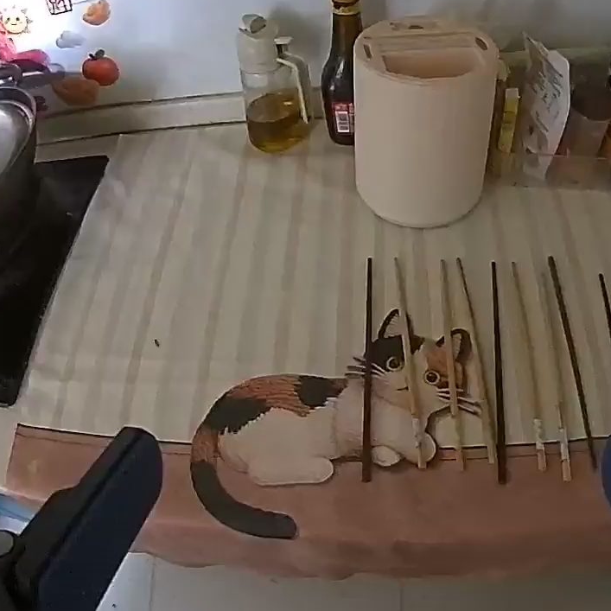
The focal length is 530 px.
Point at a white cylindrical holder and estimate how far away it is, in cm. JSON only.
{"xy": [422, 76], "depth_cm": 46.8}
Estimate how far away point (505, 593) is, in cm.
101.3
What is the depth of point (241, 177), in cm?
60.9
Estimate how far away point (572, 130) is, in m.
0.54
